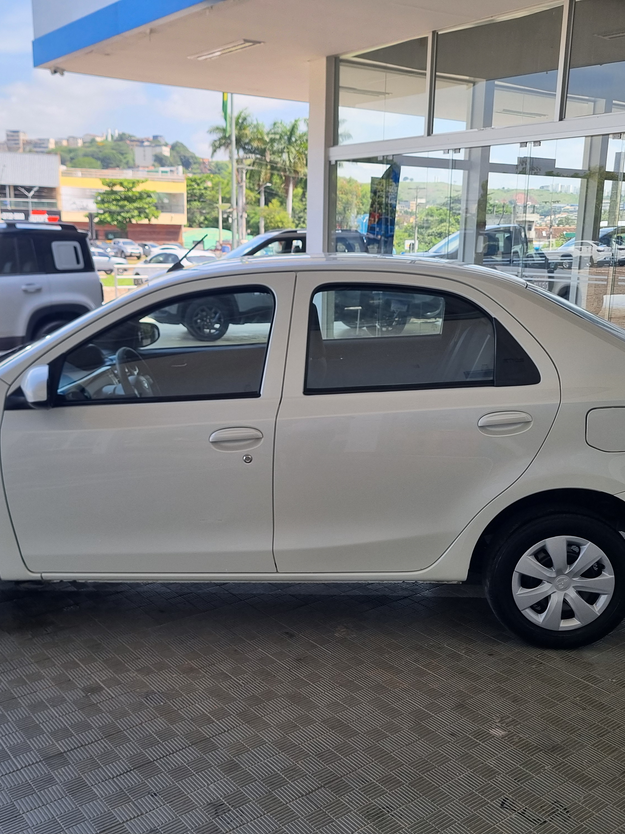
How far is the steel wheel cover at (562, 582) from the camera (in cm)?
324.0
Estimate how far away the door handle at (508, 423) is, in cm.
308.6
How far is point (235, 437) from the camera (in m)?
3.076
